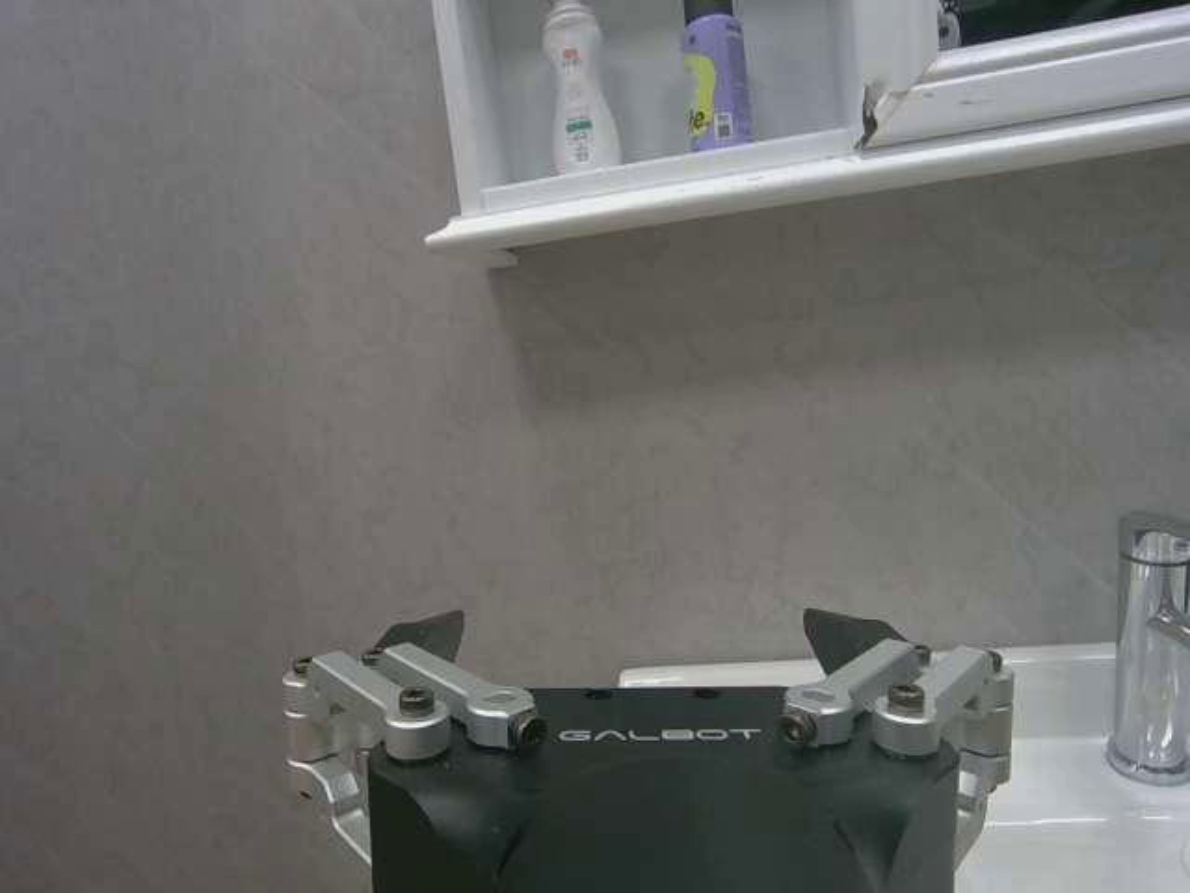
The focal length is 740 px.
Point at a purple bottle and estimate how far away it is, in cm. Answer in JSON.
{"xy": [716, 64], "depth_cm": 49.8}
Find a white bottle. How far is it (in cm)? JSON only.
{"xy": [584, 131], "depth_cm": 52.5}
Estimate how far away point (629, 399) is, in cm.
62.1
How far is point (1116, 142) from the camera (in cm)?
43.3
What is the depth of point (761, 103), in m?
0.57
